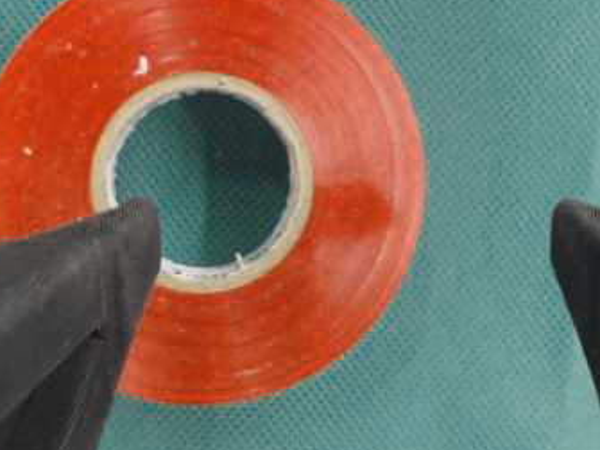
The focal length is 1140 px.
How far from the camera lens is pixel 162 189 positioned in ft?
0.657

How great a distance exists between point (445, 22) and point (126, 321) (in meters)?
0.089

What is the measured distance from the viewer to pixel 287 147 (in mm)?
186

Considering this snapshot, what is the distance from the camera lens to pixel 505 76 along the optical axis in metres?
0.209

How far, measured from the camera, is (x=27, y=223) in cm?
18.1

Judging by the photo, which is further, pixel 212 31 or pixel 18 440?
pixel 212 31

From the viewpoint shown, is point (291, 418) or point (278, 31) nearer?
point (278, 31)

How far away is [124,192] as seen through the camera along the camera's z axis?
200 mm

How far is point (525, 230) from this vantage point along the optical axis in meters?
0.211

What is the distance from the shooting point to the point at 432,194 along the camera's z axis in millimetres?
208

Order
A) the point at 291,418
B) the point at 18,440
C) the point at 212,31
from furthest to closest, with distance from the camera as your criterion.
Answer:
the point at 291,418 → the point at 212,31 → the point at 18,440

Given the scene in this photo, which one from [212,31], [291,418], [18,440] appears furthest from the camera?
[291,418]

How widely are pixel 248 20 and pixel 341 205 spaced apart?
0.033m

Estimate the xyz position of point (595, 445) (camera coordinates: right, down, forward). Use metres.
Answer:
(0.055, 0.041, 0.214)

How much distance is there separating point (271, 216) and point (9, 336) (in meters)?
0.092

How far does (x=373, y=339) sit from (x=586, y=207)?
65 millimetres

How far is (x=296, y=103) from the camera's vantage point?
18.4cm

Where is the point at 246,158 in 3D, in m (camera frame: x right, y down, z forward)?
(-0.009, -0.012, 0.201)

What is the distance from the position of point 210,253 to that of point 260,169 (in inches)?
0.68

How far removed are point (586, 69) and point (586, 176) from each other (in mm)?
20

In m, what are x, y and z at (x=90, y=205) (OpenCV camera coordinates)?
(-0.033, -0.003, 0.183)

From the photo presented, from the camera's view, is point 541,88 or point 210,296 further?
point 541,88

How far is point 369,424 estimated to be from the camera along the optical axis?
0.209m
